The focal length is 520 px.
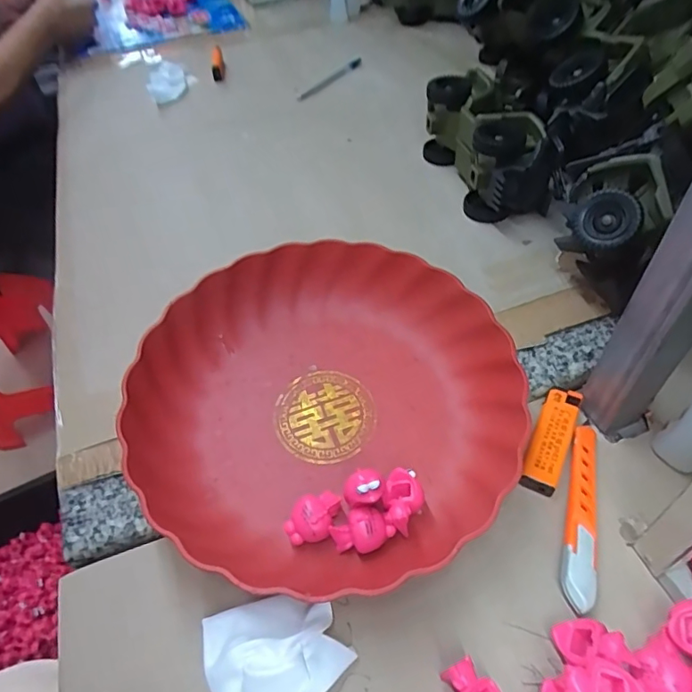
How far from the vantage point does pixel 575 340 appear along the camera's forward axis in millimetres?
406

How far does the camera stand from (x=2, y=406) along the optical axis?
1.094 meters

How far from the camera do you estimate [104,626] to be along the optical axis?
29.0 centimetres

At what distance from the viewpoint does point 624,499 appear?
324mm

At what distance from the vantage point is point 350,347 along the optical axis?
1.310 ft

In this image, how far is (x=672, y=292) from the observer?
268 millimetres

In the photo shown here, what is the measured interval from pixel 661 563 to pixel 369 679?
17.0cm

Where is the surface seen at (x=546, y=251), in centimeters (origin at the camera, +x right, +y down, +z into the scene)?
(18.1, -8.6, 46.6)

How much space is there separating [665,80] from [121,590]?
46.0cm

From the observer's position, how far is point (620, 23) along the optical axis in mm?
459

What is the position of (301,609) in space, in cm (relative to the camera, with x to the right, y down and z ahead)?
(-2.4, 14.2, 27.8)

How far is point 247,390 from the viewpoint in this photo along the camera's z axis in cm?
37.5

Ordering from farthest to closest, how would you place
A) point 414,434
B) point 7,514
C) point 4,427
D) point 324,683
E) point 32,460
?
point 32,460 → point 4,427 → point 7,514 → point 414,434 → point 324,683

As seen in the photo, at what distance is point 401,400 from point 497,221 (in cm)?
22.9

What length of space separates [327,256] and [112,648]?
0.290 m

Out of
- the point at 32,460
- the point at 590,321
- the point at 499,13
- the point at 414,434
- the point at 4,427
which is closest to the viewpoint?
the point at 414,434

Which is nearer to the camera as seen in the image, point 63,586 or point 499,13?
point 63,586

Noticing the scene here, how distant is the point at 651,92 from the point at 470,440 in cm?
25.7

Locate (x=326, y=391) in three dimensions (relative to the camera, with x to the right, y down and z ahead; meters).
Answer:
(-0.014, 0.033, 0.374)

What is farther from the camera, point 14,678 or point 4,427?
point 4,427

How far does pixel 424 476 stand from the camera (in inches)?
13.29

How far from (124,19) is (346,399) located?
94.3 cm

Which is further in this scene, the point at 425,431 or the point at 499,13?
the point at 499,13
